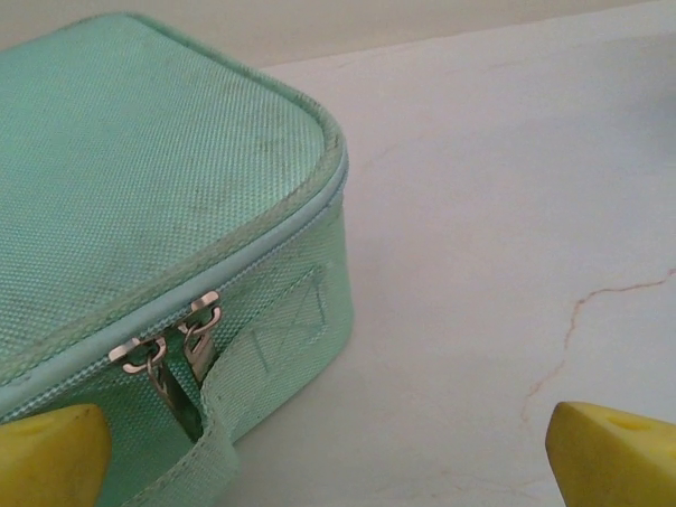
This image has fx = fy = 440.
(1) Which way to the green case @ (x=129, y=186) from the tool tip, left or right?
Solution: left
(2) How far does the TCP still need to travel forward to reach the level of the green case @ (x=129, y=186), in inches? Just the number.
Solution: 2.2
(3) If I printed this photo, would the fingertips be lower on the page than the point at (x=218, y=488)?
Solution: no
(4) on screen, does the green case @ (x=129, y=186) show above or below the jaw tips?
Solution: above
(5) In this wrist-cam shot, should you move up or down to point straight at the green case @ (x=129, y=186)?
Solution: up
